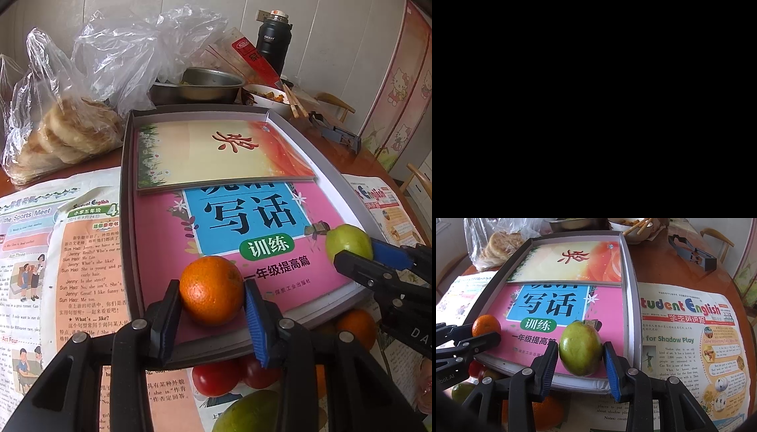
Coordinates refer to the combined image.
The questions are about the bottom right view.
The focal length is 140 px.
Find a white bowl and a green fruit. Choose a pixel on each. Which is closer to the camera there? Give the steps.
White bowl: at (629, 222), depth ≈ 31.2 cm
Green fruit: at (580, 348), depth ≈ 10.4 cm
Compare the depths: 10.4 < 31.2
Closer to the camera: green fruit
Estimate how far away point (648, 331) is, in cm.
15.7
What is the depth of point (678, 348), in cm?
13.6
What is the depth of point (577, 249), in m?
0.264
